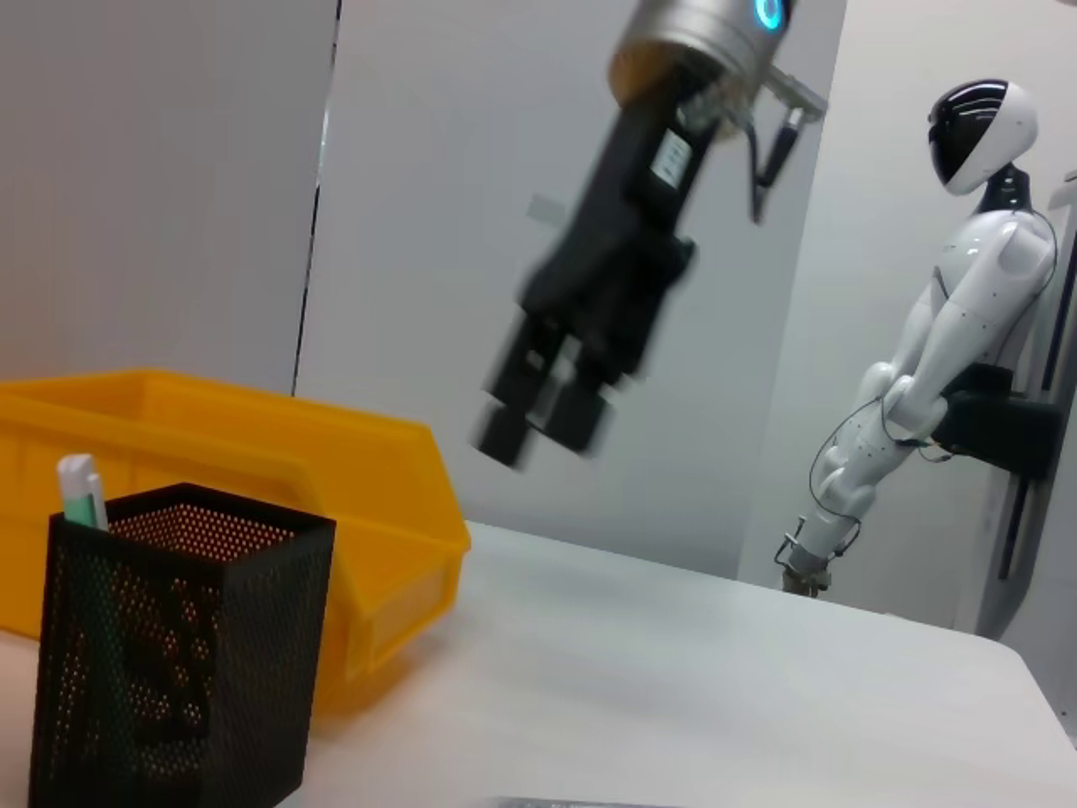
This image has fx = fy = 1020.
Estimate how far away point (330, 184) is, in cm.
85.3
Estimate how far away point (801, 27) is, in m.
0.777
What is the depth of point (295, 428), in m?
0.581
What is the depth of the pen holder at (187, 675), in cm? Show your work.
Real size ≈ 9.7 cm
Edges: (41, 640), (318, 661)
Apparent size = sqrt((318 - 41)^2 + (661 - 640)^2) = 278 px
Depth = focal length * real size / apparent size = 1020 * 9.7 / 278 = 35.6 cm
